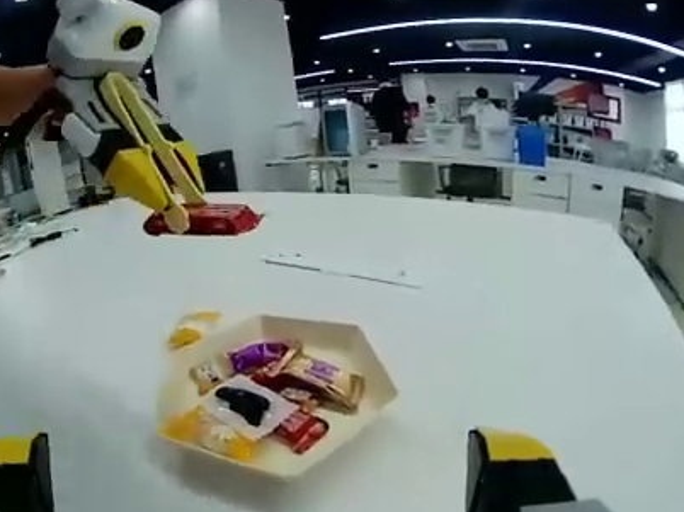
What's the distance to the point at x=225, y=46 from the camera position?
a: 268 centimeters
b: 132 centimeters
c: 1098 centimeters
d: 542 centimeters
a
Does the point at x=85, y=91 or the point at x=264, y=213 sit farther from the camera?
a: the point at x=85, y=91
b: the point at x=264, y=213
b
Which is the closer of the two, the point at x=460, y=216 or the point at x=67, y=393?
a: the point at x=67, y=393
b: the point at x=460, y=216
a
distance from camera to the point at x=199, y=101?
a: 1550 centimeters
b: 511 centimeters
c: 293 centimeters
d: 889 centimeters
c
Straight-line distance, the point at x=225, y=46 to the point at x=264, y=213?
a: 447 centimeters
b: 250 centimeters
b
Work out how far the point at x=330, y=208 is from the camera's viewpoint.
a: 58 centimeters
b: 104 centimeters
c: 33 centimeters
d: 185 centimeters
b
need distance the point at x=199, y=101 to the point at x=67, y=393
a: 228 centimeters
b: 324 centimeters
b
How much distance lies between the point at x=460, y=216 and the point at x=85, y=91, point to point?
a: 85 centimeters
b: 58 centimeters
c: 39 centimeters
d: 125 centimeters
a
